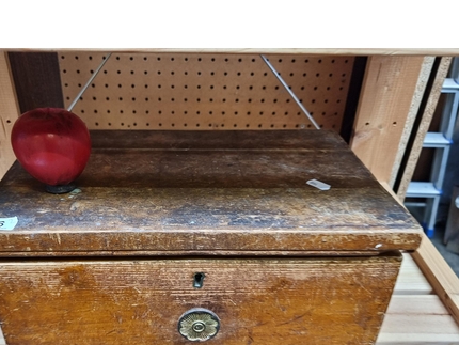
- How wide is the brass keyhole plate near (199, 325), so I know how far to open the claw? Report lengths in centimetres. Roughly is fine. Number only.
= 4
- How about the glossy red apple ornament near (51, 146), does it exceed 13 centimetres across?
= No
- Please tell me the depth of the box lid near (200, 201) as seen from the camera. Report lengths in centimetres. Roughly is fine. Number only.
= 69
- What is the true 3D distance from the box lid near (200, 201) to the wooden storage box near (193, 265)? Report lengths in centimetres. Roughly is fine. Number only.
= 7
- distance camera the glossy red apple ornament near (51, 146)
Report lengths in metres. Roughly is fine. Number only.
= 0.66
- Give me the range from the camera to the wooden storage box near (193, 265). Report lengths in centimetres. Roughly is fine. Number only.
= 66
